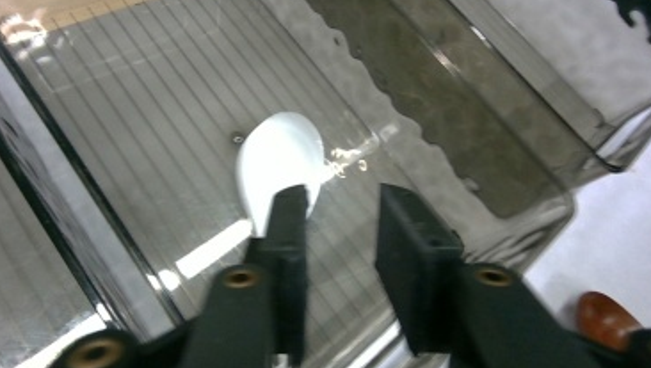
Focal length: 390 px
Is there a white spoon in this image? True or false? true
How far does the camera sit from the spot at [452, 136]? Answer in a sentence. The spot at [452, 136] sits about 0.200 meters away.
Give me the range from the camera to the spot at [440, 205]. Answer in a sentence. It's roughly 0.236 meters from the lens.
